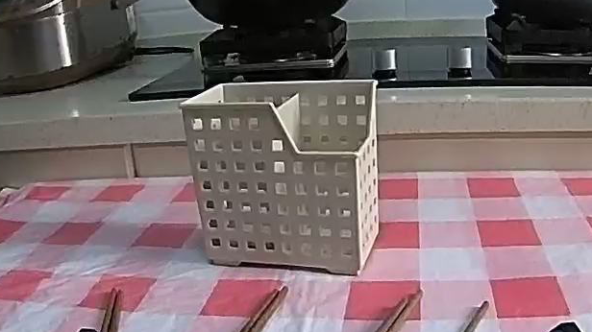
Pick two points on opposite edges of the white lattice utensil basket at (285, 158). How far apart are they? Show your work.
Real size ~ 16.1 cm
Opposite edges: (278, 83), (281, 265)
Size in the image = sqrt((281 - 278)**2 + (265 - 83)**2) = 182 px
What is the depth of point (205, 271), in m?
0.51
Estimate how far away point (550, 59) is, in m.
0.83
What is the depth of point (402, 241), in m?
0.54
